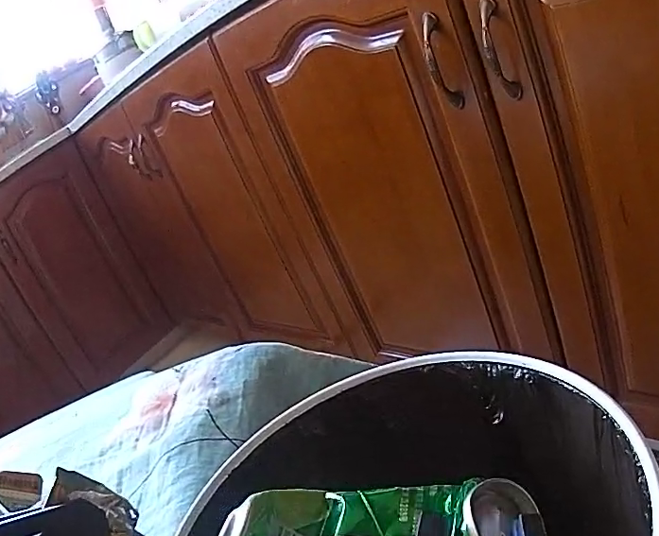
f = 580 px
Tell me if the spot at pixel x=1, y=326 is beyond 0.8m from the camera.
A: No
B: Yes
B
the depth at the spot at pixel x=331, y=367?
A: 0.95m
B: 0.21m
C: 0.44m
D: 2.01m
C
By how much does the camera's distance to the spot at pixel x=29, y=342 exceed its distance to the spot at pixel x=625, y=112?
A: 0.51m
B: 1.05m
B
